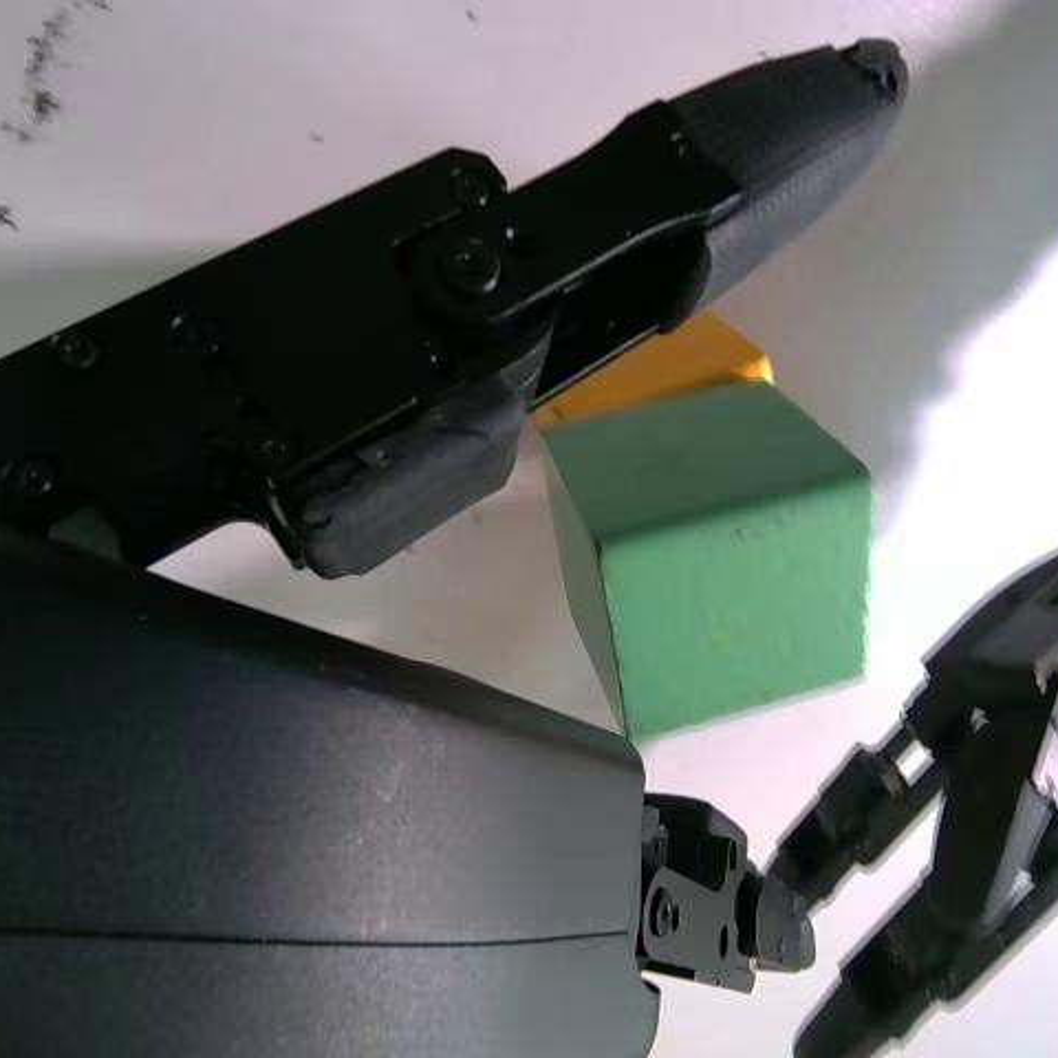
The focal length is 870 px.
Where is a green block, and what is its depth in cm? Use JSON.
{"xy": [713, 516], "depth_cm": 14.4}
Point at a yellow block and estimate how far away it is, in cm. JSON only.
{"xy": [708, 353], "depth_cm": 19.5}
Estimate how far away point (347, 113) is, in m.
0.231
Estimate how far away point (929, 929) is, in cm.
24.8
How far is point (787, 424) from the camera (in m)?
0.164
